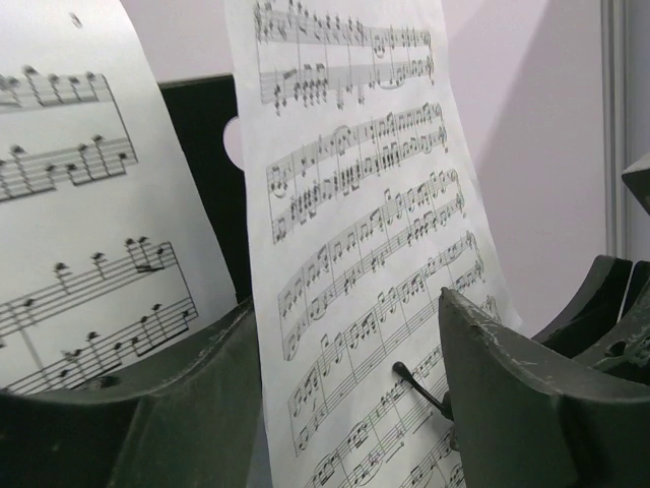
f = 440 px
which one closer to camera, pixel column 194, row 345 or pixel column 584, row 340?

pixel column 194, row 345

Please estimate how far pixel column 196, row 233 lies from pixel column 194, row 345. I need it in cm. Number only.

5.7

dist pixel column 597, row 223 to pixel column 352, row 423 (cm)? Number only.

79.9

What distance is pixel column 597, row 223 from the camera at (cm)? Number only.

79.5

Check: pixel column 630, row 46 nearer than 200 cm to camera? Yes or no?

Yes.

